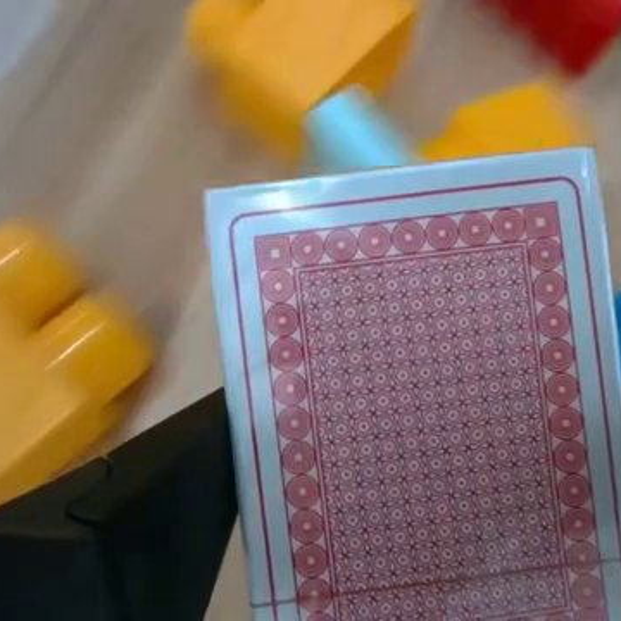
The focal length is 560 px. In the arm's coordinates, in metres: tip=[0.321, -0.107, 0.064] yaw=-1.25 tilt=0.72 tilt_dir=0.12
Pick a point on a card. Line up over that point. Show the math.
Card: pixel (428, 388)
Going straight down, the gripper lands at: (431, 412)
Offset right in the image ≈ -0.005 m
Offset up in the image ≈ 0.000 m
Image right, in the arm's axes = (cos(yaw), sin(yaw)) = (cos(-1.25), sin(-1.25)) = (0.315, -0.949)
Image up, in the arm's axes = (-sin(yaw), cos(yaw)) = (0.949, 0.315)
Move = offset right × image right + offset up × image up = -0.005 × (0.315, -0.949) + 0.000 × (0.949, 0.315) = (-0.002, 0.005) m
Goal = tip + move = (0.321, -0.107) + (-0.002, 0.005) = (0.319, -0.102) m
Length of the move = √((-0.002)² + 0.005²) = 0.005 m
Lined up before the move (within 0.02 m)? 0.005 < 0.02, so yes
